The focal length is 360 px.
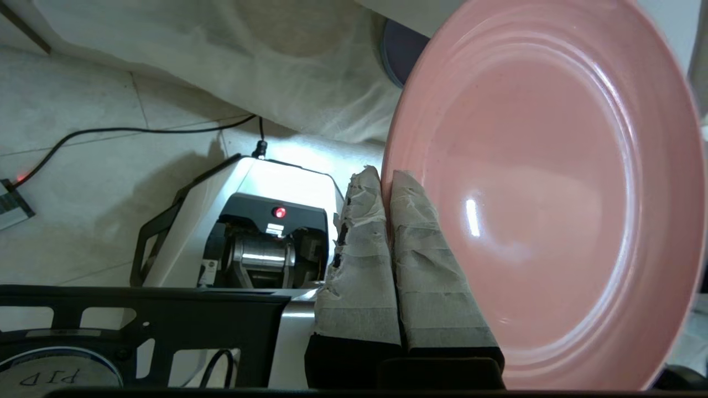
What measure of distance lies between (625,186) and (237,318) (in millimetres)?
294

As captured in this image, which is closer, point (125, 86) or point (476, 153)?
point (476, 153)

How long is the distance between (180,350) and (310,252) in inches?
29.34

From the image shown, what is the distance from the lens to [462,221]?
17.0 cm

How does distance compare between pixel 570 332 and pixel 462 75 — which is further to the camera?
pixel 570 332

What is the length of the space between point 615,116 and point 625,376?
132mm

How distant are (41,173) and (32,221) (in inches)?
4.65

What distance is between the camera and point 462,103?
0.163 meters

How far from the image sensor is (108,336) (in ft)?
0.856

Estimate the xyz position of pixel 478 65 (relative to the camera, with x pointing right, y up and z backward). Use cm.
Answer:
(5.6, 6.3, -16.2)

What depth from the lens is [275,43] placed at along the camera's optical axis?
0.624m

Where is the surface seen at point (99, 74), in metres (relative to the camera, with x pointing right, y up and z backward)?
(-0.638, 0.322, -0.891)

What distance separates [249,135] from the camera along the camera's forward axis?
3.551ft

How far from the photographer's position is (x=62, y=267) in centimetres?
90.6

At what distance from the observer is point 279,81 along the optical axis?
68.4 cm

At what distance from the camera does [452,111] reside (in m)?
0.162

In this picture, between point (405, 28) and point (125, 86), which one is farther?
point (125, 86)

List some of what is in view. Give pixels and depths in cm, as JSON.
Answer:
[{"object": "plate", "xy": [553, 182], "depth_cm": 18.4}]
